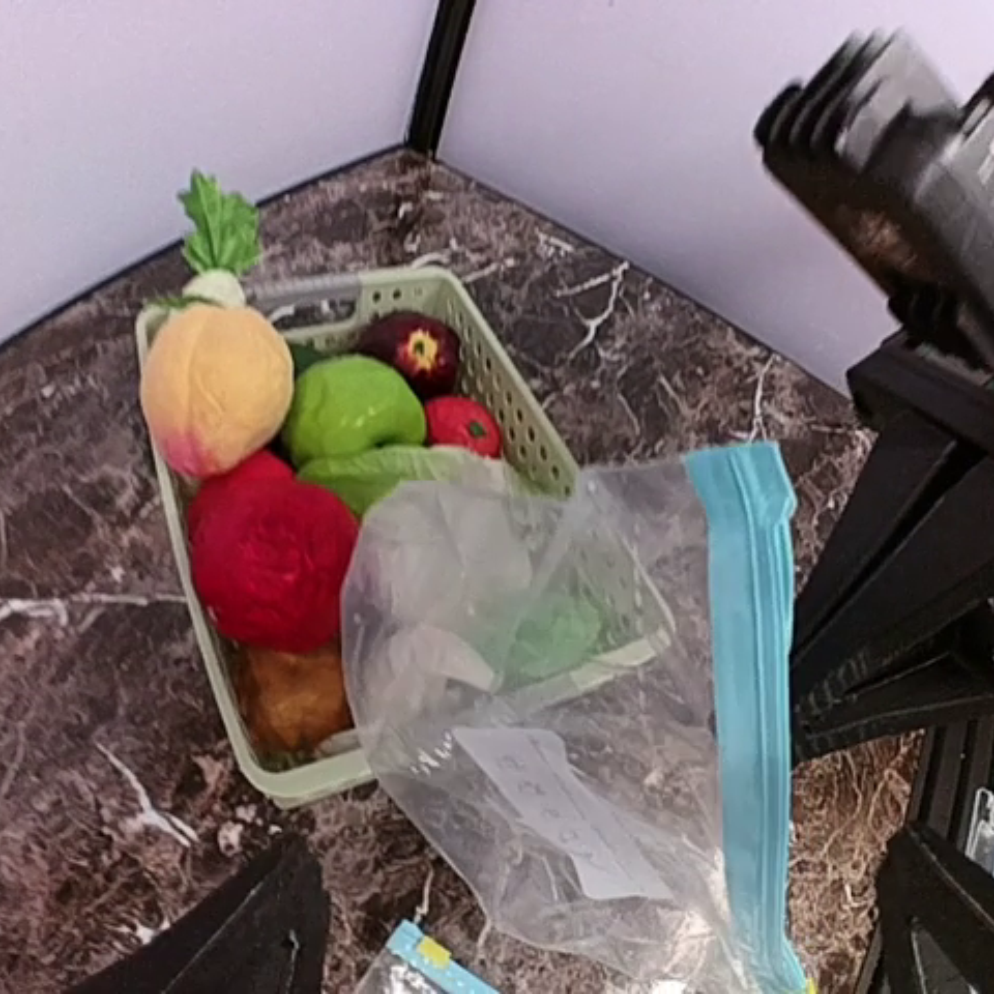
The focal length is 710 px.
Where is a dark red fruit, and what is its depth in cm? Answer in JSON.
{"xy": [415, 342], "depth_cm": 40.1}
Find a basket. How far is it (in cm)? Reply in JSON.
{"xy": [319, 311], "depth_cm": 42.1}
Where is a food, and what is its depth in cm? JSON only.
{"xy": [355, 404], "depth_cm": 33.6}
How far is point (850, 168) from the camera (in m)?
0.08
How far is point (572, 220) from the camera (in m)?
0.77
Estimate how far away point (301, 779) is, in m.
0.24
